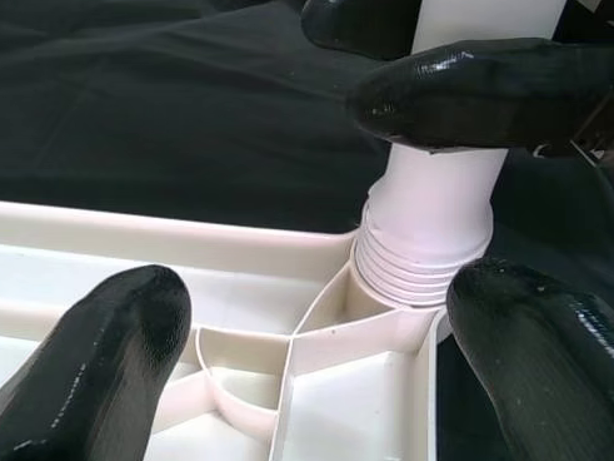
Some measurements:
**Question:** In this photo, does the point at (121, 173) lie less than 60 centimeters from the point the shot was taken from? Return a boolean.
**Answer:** True

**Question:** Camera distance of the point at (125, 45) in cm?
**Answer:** 42.4 centimeters.

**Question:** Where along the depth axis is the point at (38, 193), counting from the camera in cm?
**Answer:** 31.0 centimeters.

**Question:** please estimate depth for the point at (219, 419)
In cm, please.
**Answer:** 19.6 centimeters.

